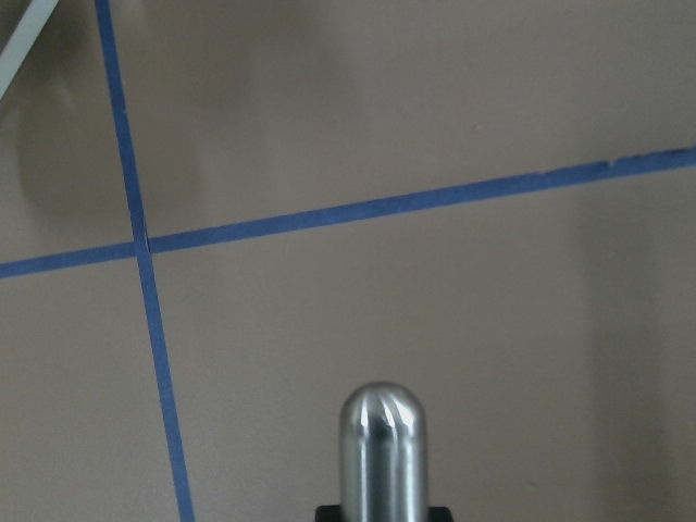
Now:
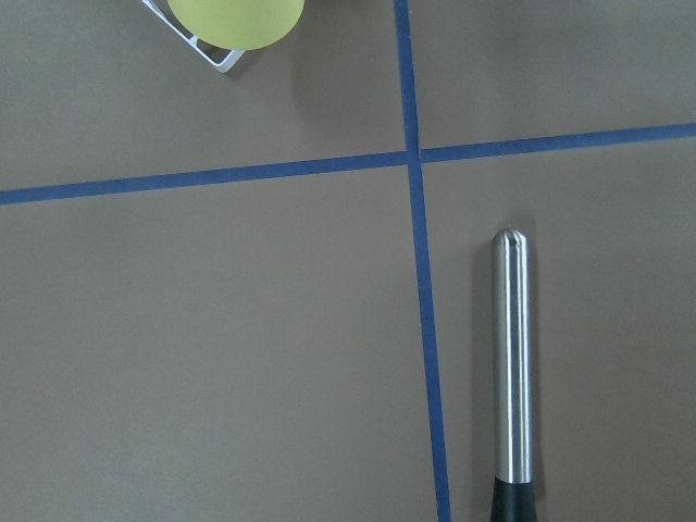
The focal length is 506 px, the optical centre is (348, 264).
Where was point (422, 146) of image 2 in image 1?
[150, 234]
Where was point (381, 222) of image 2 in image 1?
[115, 322]
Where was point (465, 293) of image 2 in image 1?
[210, 402]
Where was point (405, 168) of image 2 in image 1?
[134, 260]
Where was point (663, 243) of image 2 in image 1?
[442, 341]
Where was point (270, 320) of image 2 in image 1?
[21, 428]
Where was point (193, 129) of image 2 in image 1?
out of view
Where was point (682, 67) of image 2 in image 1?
[451, 111]
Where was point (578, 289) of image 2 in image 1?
[337, 400]
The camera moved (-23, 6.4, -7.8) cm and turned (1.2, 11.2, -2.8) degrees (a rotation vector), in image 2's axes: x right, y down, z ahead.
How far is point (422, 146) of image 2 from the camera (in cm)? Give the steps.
In image 1: (150, 234)
Lens distortion: small
Without the rotation = (150, 234) rotated by (-1.2, -11.2, 2.8) degrees = (27, 229)
Shift in x = 27 - 422 = -395 px
Pixels from centre = 27 - 348 = -321 px
Depth = (focal length * move right - pixels from centre * move ahead) / shift = (506 * (-23) - (-321) * (-7.8)) / (-395) = (-11638 - 2503.8) / (-395) = -14141.8 / (-395) = 35.8 cm
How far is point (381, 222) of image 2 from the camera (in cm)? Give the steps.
In image 1: (115, 322)
Lens distortion: small
Without the rotation = (115, 322) rotated by (-1.2, -11.2, 2.8) degrees = (-23, 325)
Shift in x = -23 - 381 = -404 px
Pixels from centre = -23 - 348 = -371 px
Depth = (focal length * move right - pixels from centre * move ahead) / shift = (506 * (-23) - (-371) * (-7.8)) / (-404) = (-11638 - 2893.8) / (-404) = -14531.8 / (-404) = 36.0 cm
